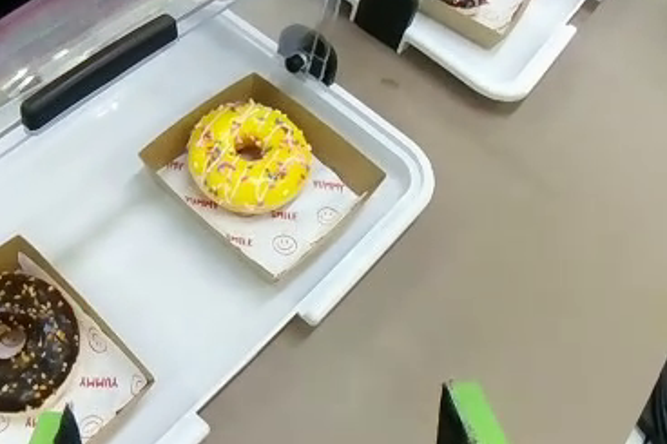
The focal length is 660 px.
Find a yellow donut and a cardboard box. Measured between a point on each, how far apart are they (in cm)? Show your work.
Yellow donut: pixel (249, 156), depth: about 51.4 cm
Cardboard box: pixel (345, 174), depth: about 51.6 cm
Offset across the image: about 7.7 cm
Depth offset = 51.6 - 51.4 = 0.2 cm
Distance = sqrt(offset across the image^2 + depth offset^2) = sqrt(7.7^2 + 0.2^2) = 7.7 cm
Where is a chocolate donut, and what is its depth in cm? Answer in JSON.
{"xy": [11, 310], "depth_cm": 39.9}
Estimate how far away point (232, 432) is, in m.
0.417
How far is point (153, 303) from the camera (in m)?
0.451
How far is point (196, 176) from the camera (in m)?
0.481
